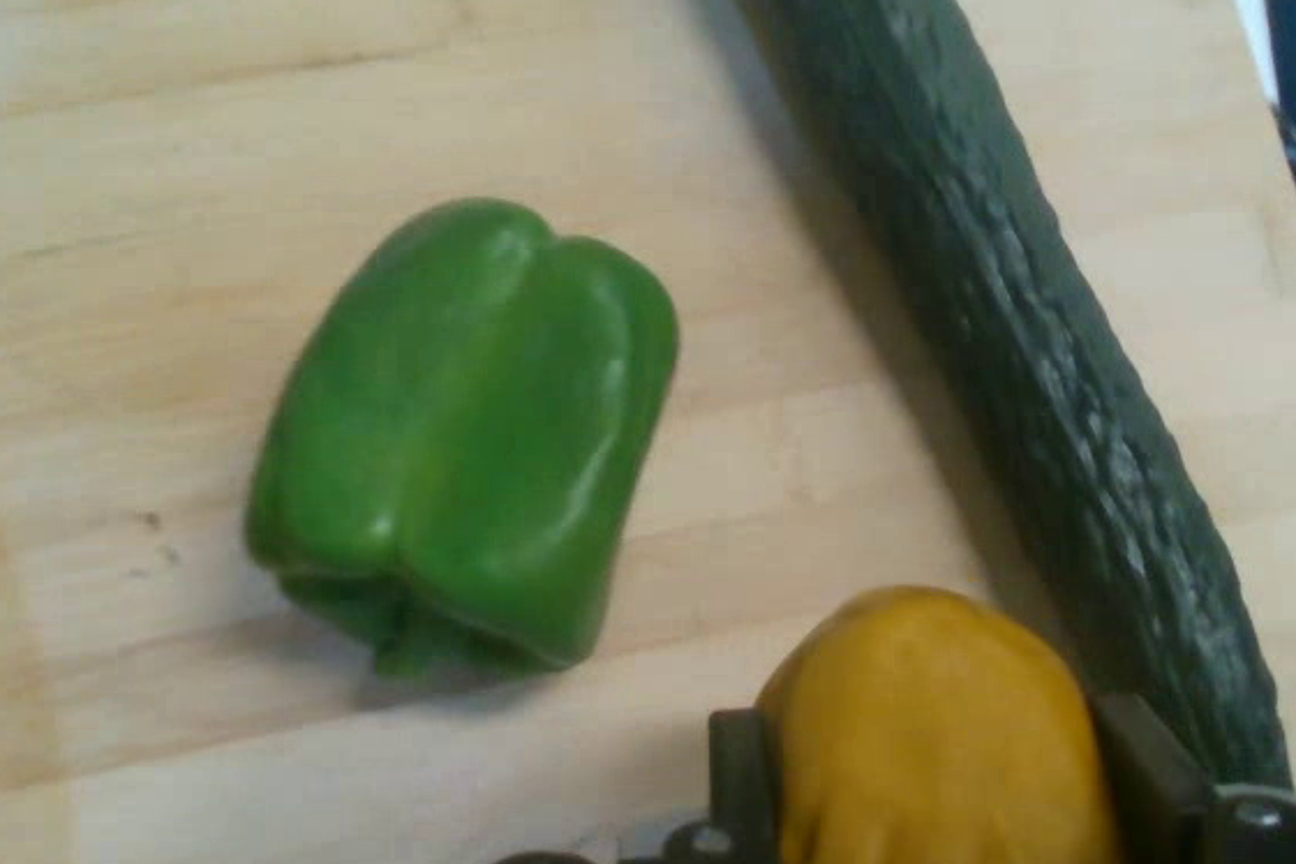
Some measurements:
- If the green bell pepper at pixel 470,433 shifted slightly left in the frame, would the horizontal distance between the green bell pepper at pixel 470,433 and the cucumber shrink?
- No.
- Suppose the photo is turned upside down. Does the cucumber end up nearer the bottom than the yellow-orange bell pepper at pixel 950,779?
- Yes.
- If I put my fingers on the right side of the yellow-orange bell pepper at pixel 950,779, from the camera's view, are they between the yellow-orange bell pepper at pixel 950,779 and the green bell pepper at pixel 470,433?
- No.
- Compared with the yellow-orange bell pepper at pixel 950,779, does the cucumber have more room between it and the photo's bottom edge?
- Yes.
- A card covers exactly one half of the image, left or right. Which half must it be if the cucumber is hidden?
- Right.
- Does a rightward nudge carry the yellow-orange bell pepper at pixel 950,779 toward the centre or away from the centre of the image?
- Away from the centre.
